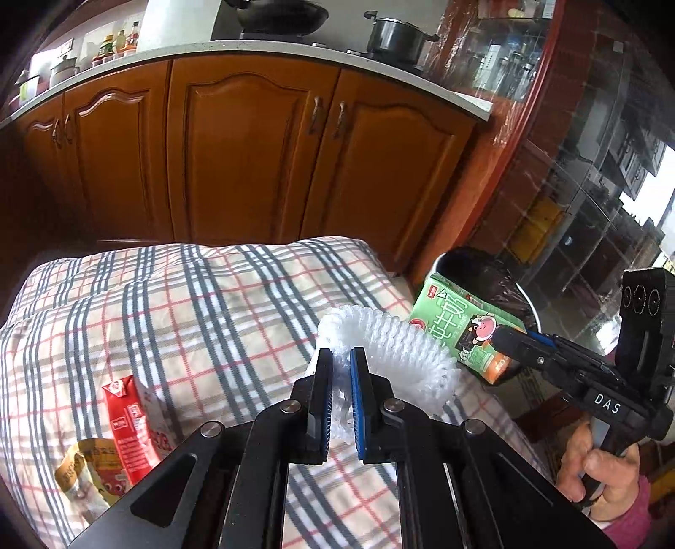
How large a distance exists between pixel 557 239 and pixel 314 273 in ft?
4.015

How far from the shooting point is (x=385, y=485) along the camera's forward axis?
0.495 ft

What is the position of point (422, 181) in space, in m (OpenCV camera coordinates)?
(0.255, -0.338, 0.761)

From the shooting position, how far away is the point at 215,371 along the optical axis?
185 millimetres

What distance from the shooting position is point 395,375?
0.132m

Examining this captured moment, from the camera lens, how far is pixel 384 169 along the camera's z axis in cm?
71.6

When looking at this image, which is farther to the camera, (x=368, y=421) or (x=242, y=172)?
(x=242, y=172)

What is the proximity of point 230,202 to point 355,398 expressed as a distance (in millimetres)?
758

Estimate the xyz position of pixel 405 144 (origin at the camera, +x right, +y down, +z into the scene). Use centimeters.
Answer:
(18.3, -41.4, 66.2)

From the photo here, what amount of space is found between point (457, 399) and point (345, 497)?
0.135 metres

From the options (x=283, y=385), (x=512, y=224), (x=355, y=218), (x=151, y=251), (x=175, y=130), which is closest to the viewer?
(x=283, y=385)

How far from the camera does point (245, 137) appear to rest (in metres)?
0.571

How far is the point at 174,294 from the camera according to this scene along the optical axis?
218 millimetres

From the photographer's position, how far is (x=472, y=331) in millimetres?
154

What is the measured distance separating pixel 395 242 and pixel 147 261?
2.619 feet

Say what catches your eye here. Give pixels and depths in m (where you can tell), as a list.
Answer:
- pot [394, 35]
- checked tablecloth [190, 304]: 0.217 m
- bin [480, 270]: 0.378 m
- glass cabinet [590, 168]
- yellow wrapper [84, 473]
- carton [460, 324]

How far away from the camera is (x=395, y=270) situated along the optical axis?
1026mm

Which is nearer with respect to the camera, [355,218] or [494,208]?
[494,208]
